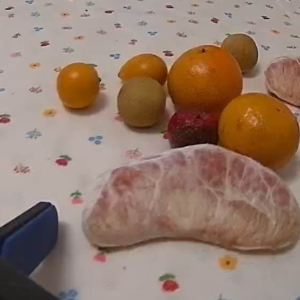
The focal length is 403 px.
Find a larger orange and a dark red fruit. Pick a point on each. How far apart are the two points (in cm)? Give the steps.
Larger orange: pixel (205, 80), depth ~ 20.5 cm
Dark red fruit: pixel (193, 126), depth ~ 18.8 cm
Gap in the image plane ~ 2.4 cm
Depth gap = 20.5 - 18.8 = 1.7 cm
Distance = sqrt(gap in the image plane**2 + depth gap**2) = sqrt(2.4**2 + 1.7**2) = 2.9 cm
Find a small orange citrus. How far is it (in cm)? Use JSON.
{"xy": [144, 69], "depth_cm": 22.4}
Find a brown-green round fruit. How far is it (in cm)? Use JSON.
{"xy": [142, 101], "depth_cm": 20.1}
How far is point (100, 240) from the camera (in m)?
0.146
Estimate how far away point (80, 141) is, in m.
0.197
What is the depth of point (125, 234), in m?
0.148
